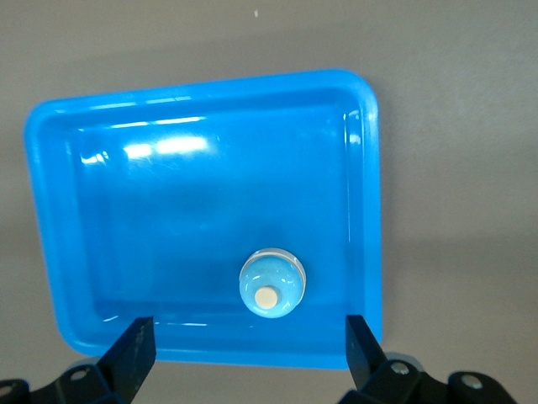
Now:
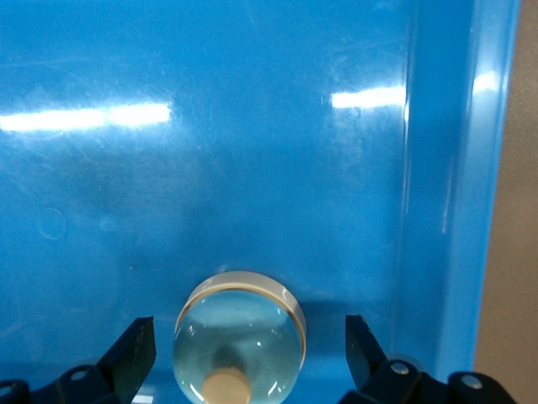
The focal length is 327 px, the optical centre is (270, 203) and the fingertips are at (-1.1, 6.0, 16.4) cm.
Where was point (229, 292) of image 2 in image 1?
[267, 256]
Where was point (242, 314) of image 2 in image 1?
[273, 265]
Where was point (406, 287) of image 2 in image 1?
[351, 253]
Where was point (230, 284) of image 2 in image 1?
[267, 253]
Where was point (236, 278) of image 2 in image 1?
[270, 250]
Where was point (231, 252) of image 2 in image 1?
[266, 238]
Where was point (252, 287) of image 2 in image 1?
[278, 254]
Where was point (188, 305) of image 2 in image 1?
[247, 263]
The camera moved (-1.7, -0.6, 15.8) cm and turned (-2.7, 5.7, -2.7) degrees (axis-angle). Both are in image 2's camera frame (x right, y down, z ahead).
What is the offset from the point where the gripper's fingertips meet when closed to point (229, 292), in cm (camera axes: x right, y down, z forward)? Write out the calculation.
Match in image 1: (267, 256)
Lens distortion: small
Corrected for the turn = (267, 256) rotated by (2.7, -5.7, 2.7) degrees = (232, 240)
Disparity in y = 240 − 292 = -52 px
Pixels from centre = 240 − 203 = 37 px
Depth = (focal length × move down − pixels from centre × move ahead) / disparity = (327 × (-0.6) − 37 × 15.8) / (-52) = (-196.2 − 584.6) / (-52) = -780.8 / (-52) = 15.0 cm
Right of the camera = (x − centre x) × depth / focal length = (229 − 270) × 15.0 / 327 = -1.9 cm
Down from the camera = (y − centre y) × depth / focal length = (292 − 203) × 15.0 / 327 = 4.1 cm
Offset = (right, down, depth) − fingertips = (-1.9, 4.1, 15.0) − (-1.1, 6.0, 16.4) = (-0.8, -1.9, -1.4) cm
If I closed now, would that point be between the fingertips? no
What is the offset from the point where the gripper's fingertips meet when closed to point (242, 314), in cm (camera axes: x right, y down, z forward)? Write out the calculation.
Match in image 1: (273, 265)
Lens distortion: small
Corrected for the turn = (273, 265) rotated by (2.7, -5.7, 2.7) degrees = (238, 249)
Disparity in y = 249 − 314 = -65 px
Pixels from centre = 249 − 203 = 46 px
Depth = (focal length × move down − pixels from centre × move ahead) / disparity = (327 × (-0.6) − 46 × 15.8) / (-65) = (-196.2 − 726.8) / (-65) = -923 / (-65) = 14.2 cm
Right of the camera = (x − centre x) × depth / focal length = (242 − 270) × 14.2 / 327 = -1.2 cm
Down from the camera = (y − centre y) × depth / focal length = (314 − 203) × 14.2 / 327 = 4.8 cm
Offset = (right, down, depth) − fingertips = (-1.2, 4.8, 14.2) − (-1.1, 6.0, 16.4) = (-0.1, -1.2, -2.2) cm
If I closed now, would that point be between the fingertips? maybe
